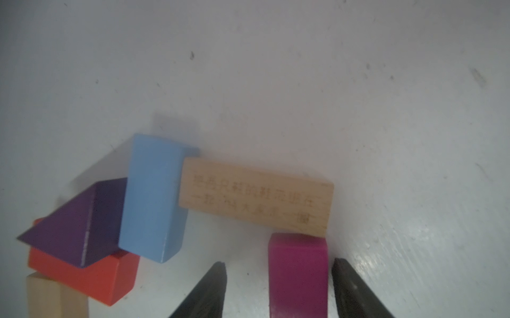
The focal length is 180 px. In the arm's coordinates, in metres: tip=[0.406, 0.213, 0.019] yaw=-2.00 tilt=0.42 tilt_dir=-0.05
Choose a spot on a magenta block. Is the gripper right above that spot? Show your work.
Magenta block: pixel (298, 272)
Where the gripper would land: (267, 264)
Error right in the image ≈ 0.015 m
Error up in the image ≈ 0.007 m (measured parallel to the ground, though from here the point appears below the landing spot)
Image right, in the arm's axes = (cos(yaw), sin(yaw)) = (cos(-2.00), sin(-2.00)) = (-0.416, -0.909)
Image up, in the arm's axes = (-sin(yaw), cos(yaw)) = (0.909, -0.416)
Move = error right * image right + error up * image up = 0.015 * (-0.416, -0.909) + 0.007 * (0.909, -0.416) = (0.000, -0.017) m
Target = tip + move = (0.406, 0.213) + (0.000, -0.017) = (0.406, 0.196) m
Length of the move = sqrt(0.000^2 + (-0.017)^2) = 0.017 m
Lined up (within 0.02 m)? 0.017 < 0.02, so yes
